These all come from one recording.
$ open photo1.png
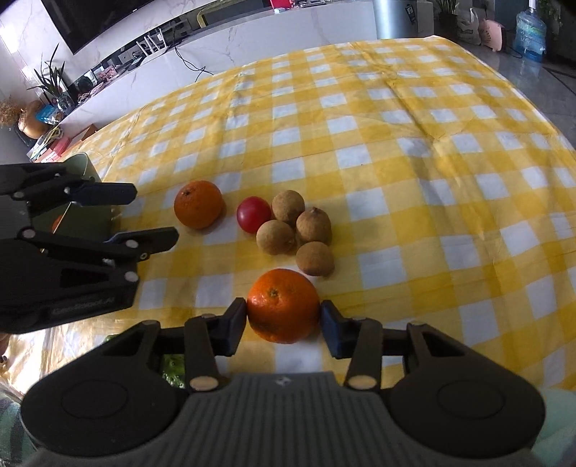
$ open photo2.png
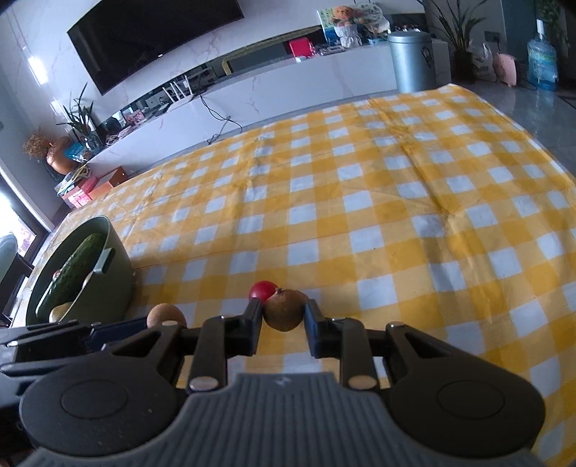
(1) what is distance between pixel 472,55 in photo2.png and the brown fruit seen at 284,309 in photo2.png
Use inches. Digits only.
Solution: 81.6
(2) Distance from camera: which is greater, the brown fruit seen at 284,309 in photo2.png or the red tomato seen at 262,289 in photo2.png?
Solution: red tomato
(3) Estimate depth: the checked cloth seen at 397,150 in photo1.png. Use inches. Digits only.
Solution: 9.0
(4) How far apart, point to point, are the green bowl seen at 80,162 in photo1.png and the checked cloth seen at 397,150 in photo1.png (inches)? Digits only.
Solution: 14.8
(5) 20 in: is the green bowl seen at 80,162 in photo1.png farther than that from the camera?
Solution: No
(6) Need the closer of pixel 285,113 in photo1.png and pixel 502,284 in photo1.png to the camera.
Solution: pixel 502,284 in photo1.png
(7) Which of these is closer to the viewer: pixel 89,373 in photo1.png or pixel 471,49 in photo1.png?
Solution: pixel 89,373 in photo1.png
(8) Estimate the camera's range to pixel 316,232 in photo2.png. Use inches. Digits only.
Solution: 10.8
